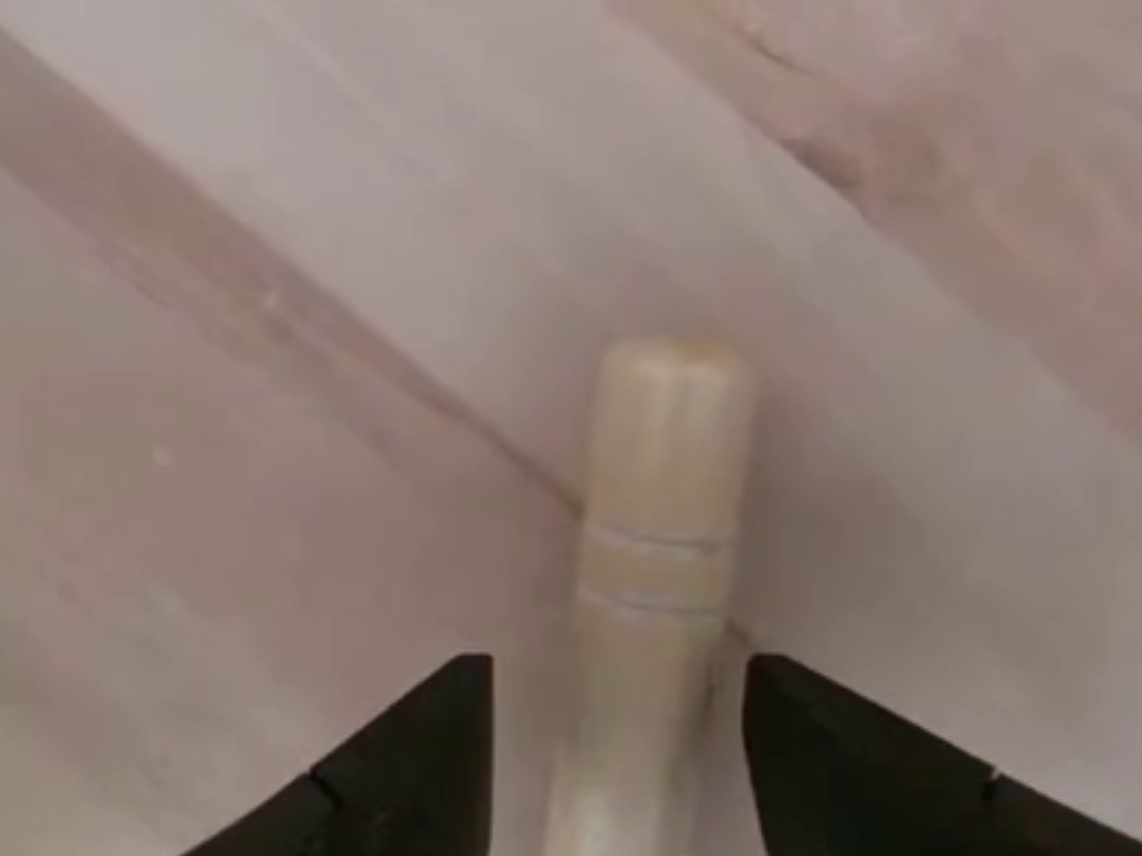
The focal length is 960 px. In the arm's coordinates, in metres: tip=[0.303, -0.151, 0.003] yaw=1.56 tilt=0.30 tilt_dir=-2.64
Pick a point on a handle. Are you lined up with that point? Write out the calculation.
Handle: pixel (615, 695)
Where the gripper would land: (627, 707)
Offset right in the picture: about -0.001 m
Offset up in the picture: about 0.002 m
Picture right, in the arm's axes = (cos(yaw), sin(yaw)) = (cos(1.56), sin(1.56)) = (0.011, 1.000)
Picture up, in the arm's axes = (-sin(yaw), cos(yaw)) = (-1.000, 0.011)
Move = offset right * picture right + offset up * picture up = -0.001 * (0.011, 1.000) + 0.002 * (-1.000, 0.011) = (-0.002, -0.001) m
Target = tip + move = (0.303, -0.151) + (-0.002, -0.001) = (0.301, -0.152) m
Distance to move = sqrt((-0.002)^2 + (-0.001)^2) = 0.002 m
Lined up (within 0.02 m)? 0.002 < 0.02, so yes
